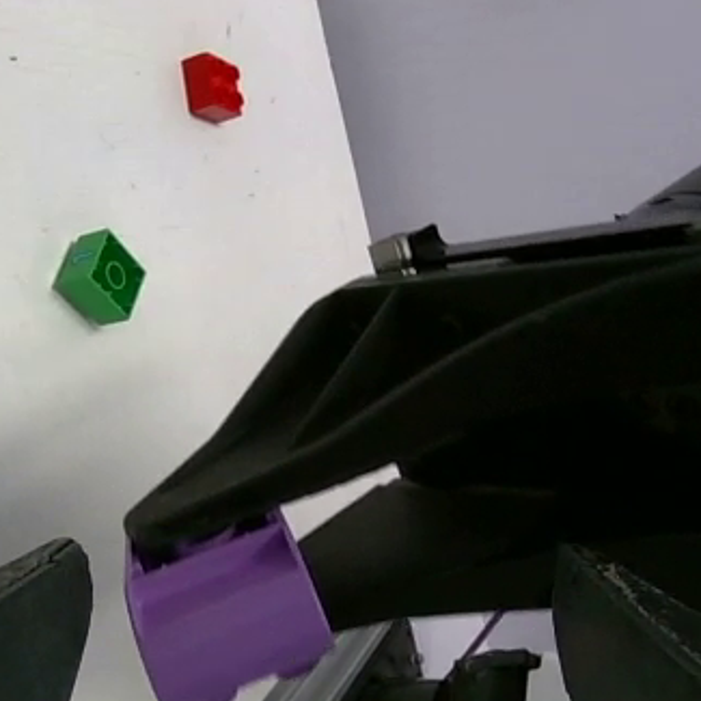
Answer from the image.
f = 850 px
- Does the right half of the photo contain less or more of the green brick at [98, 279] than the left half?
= less
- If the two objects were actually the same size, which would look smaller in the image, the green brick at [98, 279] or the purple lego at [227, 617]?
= the green brick
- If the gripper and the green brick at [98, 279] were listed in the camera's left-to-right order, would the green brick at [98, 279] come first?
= yes
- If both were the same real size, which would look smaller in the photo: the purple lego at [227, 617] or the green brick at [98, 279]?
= the green brick
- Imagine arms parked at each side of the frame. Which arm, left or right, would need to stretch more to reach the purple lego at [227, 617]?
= right
